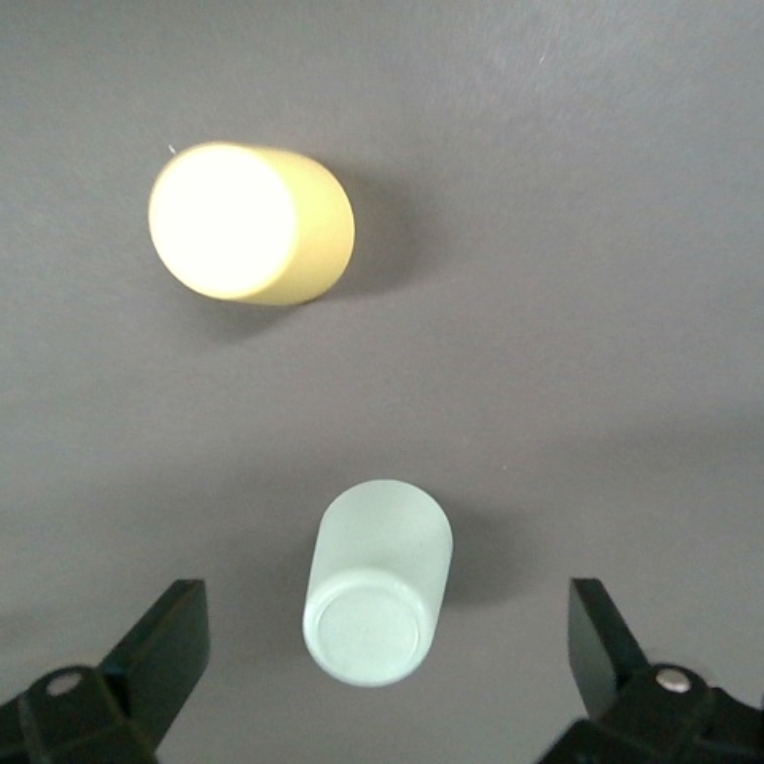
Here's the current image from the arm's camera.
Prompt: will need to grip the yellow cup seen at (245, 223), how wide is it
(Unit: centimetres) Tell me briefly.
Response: Edge to edge, the yellow cup seen at (245, 223) spans 5.9 cm.

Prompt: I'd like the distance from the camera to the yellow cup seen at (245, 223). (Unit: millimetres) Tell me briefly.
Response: In this image, the depth of the yellow cup seen at (245, 223) is roughly 227 mm.

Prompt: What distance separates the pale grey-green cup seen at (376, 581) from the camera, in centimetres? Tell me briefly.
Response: The range from the camera to the pale grey-green cup seen at (376, 581) is 24.7 cm.

